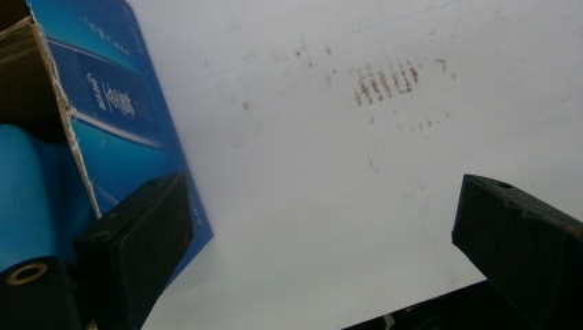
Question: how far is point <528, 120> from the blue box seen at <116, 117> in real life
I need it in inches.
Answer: 15.6 in

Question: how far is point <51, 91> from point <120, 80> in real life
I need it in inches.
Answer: 1.9 in

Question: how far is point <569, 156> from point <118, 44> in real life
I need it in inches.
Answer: 18.2 in

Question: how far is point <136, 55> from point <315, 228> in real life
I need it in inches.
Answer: 9.3 in

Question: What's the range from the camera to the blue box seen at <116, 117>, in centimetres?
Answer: 18.8 cm

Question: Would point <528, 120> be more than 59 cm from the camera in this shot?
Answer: no

